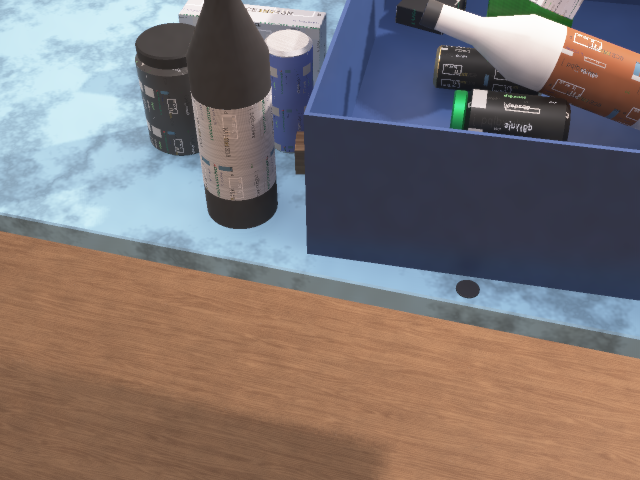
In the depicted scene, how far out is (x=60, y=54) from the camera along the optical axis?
1.077m

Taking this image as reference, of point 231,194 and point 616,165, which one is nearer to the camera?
point 616,165

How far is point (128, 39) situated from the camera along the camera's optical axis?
3.623 feet

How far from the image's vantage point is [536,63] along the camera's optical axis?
0.849 meters

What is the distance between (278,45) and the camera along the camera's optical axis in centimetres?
83.2

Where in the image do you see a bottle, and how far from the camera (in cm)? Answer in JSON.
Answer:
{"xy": [550, 59], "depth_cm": 84.5}

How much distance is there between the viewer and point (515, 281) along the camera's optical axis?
0.767 m

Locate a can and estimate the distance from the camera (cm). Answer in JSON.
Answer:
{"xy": [289, 84], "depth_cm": 84.7}

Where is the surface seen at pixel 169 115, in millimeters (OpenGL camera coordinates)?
(-166, 137, -869)

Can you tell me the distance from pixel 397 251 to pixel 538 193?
15.1 cm

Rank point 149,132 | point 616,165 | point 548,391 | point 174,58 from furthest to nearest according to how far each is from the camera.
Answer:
point 548,391 > point 149,132 > point 174,58 > point 616,165

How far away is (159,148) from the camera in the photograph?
91.0 cm

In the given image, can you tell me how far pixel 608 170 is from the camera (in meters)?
0.657

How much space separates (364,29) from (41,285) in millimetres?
1391

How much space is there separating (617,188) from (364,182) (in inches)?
8.56

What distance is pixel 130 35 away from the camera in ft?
3.649

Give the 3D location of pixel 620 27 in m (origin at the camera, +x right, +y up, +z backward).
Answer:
(0.424, 0.300, -1.114)

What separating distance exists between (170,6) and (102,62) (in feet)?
0.558

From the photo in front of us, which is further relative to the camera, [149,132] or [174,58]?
[149,132]
